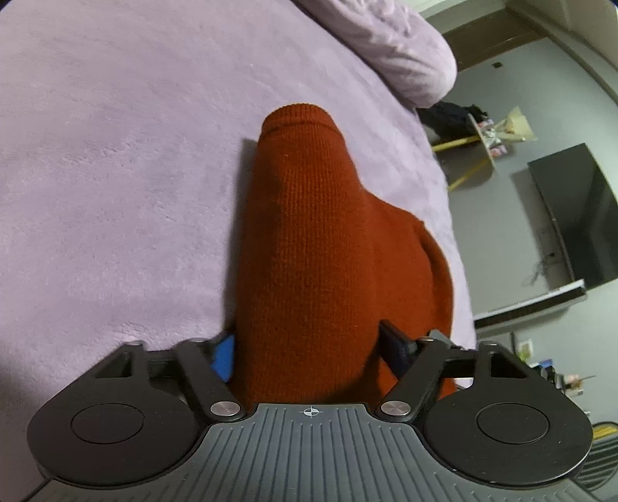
(1) The point at (482, 74) is how far from the camera? Reply in plain English.
Solution: I'd say 205.5 centimeters.
(2) Is the point at (220, 53) nearer to the point the photo was taken from than the point at (465, 107)? (yes/no)
Solution: yes
(3) Which sits closer to the camera, the point at (282, 250) or the point at (295, 56), in this frame? Reply in plain English.
Solution: Going with the point at (282, 250).
(4) Find out if the point at (348, 128) is farther than 75 centimeters from the camera
(yes/no)
Solution: no
(5) Please tell me the depth of the point at (282, 21) as seen from the camera. Reply in plain English.
Solution: The depth is 30.3 centimeters.
